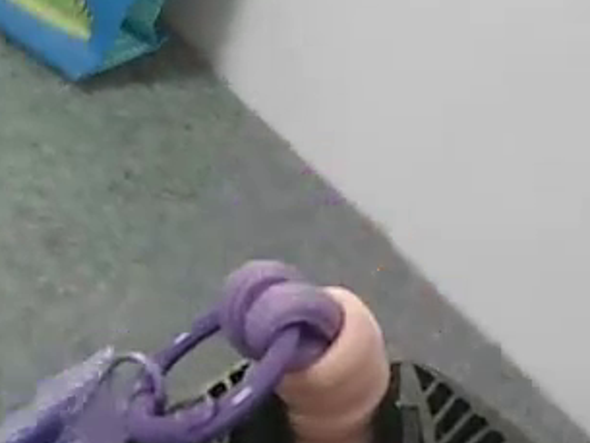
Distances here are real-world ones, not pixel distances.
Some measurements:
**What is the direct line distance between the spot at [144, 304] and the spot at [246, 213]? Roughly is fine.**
About 0.10 m.

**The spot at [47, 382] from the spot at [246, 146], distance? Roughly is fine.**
About 0.23 m.

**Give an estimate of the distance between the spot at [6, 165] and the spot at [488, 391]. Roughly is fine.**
About 0.29 m.

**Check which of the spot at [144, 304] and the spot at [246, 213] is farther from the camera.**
The spot at [246, 213].

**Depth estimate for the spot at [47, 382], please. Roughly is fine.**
About 0.40 m.

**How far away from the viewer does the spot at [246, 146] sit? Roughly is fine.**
About 0.58 m.

